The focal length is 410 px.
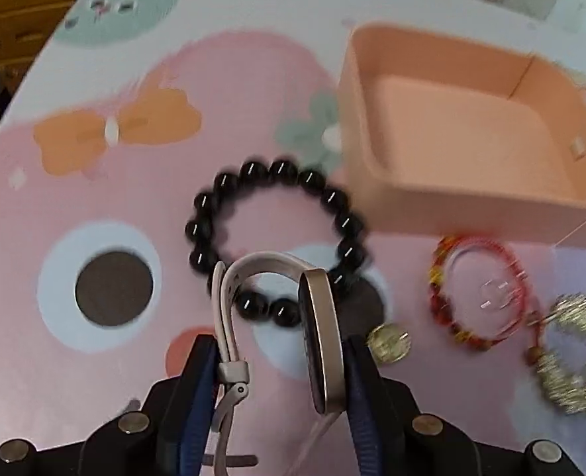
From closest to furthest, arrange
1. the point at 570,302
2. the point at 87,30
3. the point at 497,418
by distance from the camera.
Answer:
the point at 497,418, the point at 570,302, the point at 87,30

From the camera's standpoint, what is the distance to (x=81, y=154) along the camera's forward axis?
21.7 centimetres

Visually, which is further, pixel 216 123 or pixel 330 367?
pixel 216 123

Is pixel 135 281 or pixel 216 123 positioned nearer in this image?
pixel 135 281

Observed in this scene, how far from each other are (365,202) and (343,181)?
3.5 cm

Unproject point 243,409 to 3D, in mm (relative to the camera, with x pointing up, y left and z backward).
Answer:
(-74, 21, -166)

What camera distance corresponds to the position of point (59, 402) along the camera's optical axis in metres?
0.15

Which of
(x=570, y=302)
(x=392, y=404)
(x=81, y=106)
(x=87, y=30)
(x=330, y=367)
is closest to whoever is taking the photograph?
(x=392, y=404)

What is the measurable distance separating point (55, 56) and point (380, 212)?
0.27 metres

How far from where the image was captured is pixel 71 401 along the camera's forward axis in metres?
0.16

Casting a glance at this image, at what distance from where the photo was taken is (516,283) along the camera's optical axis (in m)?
0.20

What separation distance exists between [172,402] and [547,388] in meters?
0.19

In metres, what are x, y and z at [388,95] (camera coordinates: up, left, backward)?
(0.096, -0.065, -0.258)

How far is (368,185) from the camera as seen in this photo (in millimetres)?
181

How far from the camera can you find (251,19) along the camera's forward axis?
0.946ft

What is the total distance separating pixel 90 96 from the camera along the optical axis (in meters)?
0.24

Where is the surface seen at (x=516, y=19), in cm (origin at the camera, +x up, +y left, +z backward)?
(23.9, -24.7, -35.2)

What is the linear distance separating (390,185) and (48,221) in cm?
17.9

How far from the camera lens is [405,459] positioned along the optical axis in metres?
0.07

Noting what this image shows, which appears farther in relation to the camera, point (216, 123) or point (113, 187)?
point (216, 123)

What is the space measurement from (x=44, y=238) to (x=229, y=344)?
144mm

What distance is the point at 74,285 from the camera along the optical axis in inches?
7.16

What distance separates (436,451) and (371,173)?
12.8cm
